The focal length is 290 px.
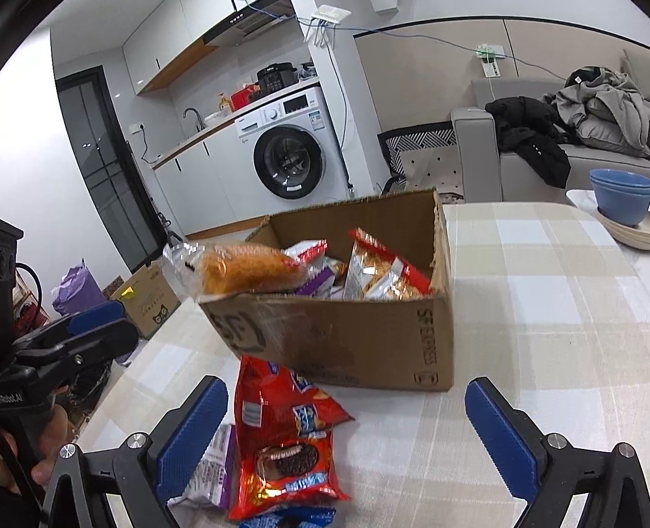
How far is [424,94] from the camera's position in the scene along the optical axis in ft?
7.383

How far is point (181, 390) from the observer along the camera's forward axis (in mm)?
298

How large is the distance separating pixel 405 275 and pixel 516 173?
1555 mm

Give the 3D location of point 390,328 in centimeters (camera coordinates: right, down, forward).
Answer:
(4.2, 4.1, 17.9)

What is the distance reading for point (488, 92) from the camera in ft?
6.079

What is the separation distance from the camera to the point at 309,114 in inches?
78.70

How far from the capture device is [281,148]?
2.270 meters

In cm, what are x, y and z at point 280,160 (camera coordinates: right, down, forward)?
(-38.7, -88.5, 233.1)

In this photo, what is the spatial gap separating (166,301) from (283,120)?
5.217ft

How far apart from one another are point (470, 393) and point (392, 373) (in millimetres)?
119

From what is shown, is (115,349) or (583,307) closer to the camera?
(115,349)

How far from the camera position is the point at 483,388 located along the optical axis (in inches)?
3.44

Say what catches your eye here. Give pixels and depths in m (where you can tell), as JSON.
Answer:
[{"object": "purple-and-white pack", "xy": [210, 472], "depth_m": 0.179}, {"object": "red cookie pack", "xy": [290, 469], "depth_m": 0.159}, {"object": "red snack bag", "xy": [280, 411], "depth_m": 0.185}, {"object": "clear-wrapped orange bread", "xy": [247, 268]}, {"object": "cardboard box", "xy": [370, 337], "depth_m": 0.190}]

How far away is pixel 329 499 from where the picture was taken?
0.151m

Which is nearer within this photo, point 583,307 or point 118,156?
point 583,307

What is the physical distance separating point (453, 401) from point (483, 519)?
4.04 inches

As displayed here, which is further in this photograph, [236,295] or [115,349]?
[236,295]

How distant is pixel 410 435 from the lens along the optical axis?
0.596 ft
